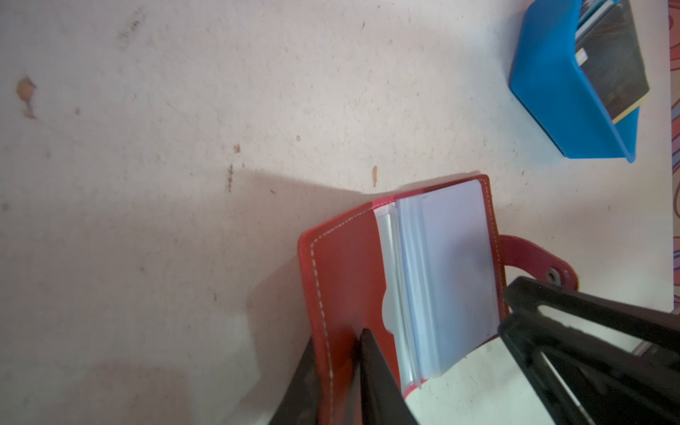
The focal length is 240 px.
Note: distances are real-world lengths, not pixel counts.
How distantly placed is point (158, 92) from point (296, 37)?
58mm

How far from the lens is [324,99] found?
10.9cm

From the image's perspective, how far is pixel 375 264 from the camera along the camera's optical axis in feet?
0.379

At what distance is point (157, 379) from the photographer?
3.23 inches

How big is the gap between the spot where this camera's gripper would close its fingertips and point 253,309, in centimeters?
3.8

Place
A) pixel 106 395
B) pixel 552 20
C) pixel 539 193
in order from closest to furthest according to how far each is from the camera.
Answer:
pixel 106 395 < pixel 552 20 < pixel 539 193

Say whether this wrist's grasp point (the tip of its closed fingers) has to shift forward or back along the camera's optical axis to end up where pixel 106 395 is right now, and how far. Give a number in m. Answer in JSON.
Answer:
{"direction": "back", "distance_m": 0.018}

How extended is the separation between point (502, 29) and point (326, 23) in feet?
0.499

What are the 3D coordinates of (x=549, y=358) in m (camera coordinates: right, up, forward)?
(0.086, -0.058, 0.099)

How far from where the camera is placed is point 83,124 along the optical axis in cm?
7.2

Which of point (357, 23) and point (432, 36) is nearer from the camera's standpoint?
point (357, 23)

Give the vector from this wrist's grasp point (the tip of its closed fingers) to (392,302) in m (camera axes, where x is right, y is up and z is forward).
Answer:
(0.027, 0.005, 0.031)

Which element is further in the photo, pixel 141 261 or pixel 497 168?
pixel 497 168

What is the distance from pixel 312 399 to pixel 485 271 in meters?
0.137

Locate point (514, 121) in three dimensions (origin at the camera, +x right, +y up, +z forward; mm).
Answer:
(134, 64, 185)

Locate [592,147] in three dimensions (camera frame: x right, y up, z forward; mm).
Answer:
(207, 47, 196)

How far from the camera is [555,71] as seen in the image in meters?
0.155

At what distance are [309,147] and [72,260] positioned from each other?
3.36 inches

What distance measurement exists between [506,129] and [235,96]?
0.617ft

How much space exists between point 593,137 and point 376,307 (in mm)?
218

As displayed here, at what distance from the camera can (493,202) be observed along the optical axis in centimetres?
17.1

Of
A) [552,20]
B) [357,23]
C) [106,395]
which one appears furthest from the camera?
[552,20]

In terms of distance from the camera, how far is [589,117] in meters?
0.171

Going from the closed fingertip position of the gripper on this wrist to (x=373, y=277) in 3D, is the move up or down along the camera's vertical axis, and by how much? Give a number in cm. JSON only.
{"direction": "up", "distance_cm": 2.1}

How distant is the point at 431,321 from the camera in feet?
0.438

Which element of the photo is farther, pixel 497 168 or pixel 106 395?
pixel 497 168

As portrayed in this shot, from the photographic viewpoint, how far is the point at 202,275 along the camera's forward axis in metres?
0.088
